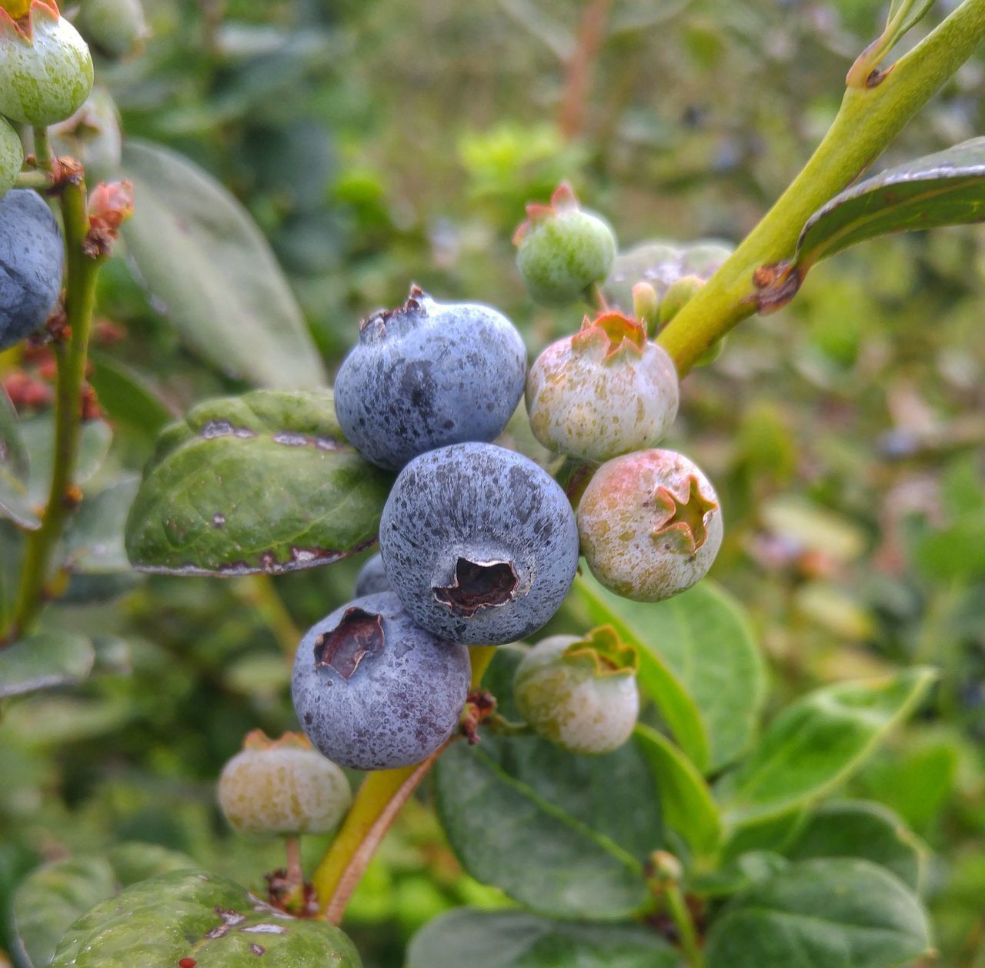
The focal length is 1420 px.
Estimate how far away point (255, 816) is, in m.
0.120
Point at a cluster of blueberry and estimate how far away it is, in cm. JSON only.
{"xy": [502, 513], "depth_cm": 10.1}
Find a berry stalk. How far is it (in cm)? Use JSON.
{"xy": [64, 401], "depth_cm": 12.6}
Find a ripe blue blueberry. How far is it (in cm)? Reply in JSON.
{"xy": [478, 544], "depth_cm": 10.2}
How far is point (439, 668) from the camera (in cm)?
10.7
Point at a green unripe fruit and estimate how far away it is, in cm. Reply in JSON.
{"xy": [282, 788], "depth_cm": 11.9}
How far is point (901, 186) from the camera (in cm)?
10.5
